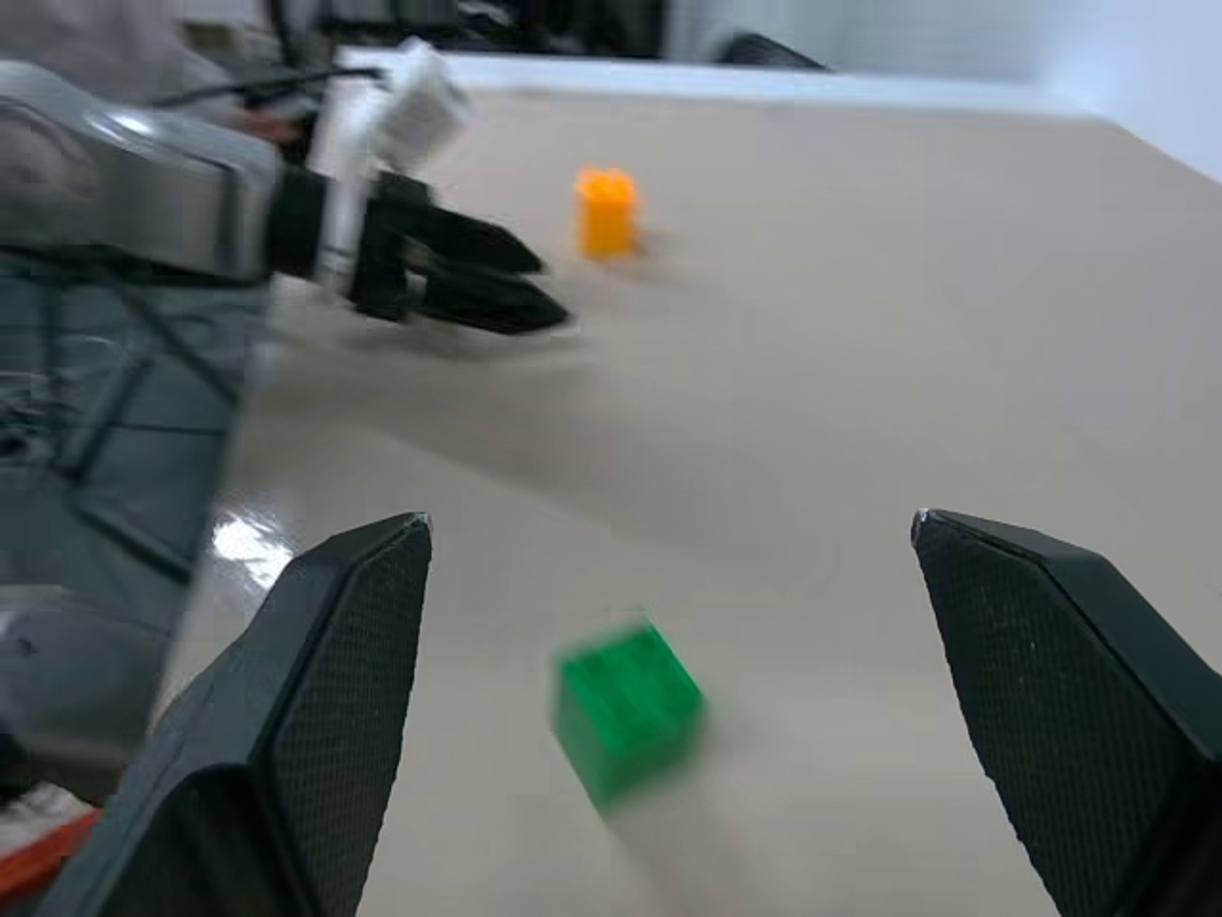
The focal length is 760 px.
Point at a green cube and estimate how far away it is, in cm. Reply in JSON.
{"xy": [631, 707], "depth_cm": 20.1}
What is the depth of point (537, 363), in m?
0.364
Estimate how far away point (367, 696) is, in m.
0.076
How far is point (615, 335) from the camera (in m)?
0.388
